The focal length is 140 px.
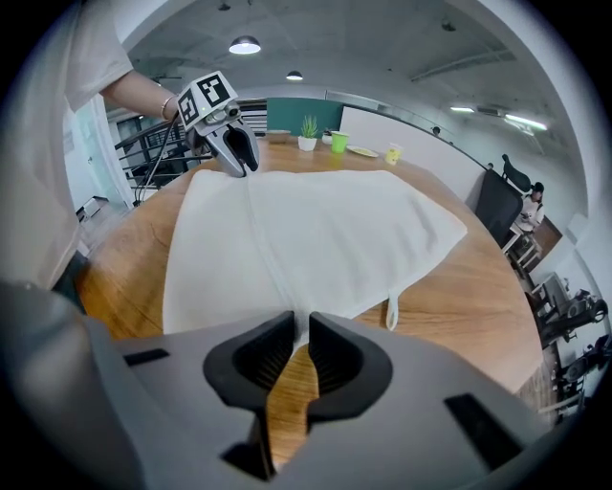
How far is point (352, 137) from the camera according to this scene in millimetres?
671

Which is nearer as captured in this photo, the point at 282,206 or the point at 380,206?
the point at 282,206

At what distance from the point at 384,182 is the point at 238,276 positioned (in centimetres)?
41.1

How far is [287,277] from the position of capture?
5.50 inches

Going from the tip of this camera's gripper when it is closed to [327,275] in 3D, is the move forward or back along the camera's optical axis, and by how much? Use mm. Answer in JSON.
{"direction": "forward", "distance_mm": 38}

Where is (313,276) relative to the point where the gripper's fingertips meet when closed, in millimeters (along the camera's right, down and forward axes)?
(16, -18, 36)

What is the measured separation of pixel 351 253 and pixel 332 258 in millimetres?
27

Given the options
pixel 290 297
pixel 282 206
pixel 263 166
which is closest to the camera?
pixel 290 297

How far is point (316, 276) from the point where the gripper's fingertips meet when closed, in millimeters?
45

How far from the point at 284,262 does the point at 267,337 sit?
8.5 cm

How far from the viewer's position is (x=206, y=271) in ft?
0.436

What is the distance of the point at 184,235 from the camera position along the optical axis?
0.159 meters

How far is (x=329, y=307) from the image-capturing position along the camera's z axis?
0.399 ft

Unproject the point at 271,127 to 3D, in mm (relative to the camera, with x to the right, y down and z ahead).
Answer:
(-208, -708, 745)

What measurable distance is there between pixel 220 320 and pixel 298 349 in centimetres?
7.3

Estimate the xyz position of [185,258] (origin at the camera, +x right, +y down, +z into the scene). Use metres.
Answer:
(-0.137, 0.020, 0.139)

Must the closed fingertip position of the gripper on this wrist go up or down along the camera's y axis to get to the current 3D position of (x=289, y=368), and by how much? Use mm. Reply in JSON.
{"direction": "down", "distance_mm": 45}

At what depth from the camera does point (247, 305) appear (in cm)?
11.6

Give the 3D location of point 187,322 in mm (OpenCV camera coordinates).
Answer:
(-104, 73, 97)

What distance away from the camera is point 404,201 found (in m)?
0.289

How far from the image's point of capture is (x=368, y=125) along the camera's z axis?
2.000ft

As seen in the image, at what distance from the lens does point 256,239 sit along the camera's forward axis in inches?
6.65

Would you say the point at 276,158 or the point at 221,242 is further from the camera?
the point at 276,158

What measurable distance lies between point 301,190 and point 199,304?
23.2cm

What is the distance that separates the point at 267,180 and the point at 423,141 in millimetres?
926

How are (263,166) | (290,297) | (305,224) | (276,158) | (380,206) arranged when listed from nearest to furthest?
(290,297), (305,224), (380,206), (263,166), (276,158)
